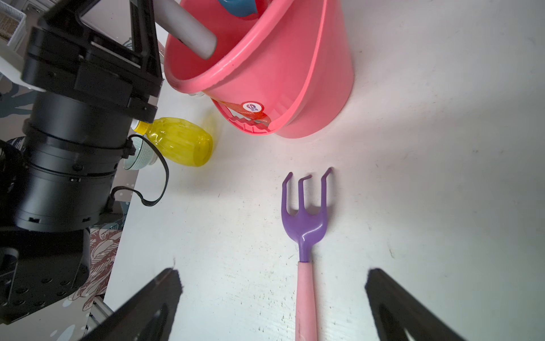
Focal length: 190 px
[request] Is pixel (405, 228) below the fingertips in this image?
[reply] No.
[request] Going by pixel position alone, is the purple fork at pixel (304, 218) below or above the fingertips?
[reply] In the image, the purple fork at pixel (304, 218) is above the fingertips.
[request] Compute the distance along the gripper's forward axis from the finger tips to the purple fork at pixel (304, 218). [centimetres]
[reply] I'd say 13.0 cm.
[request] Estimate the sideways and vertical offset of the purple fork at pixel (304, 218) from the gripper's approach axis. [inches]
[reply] Move the gripper 1.5 in right and 3.0 in down.
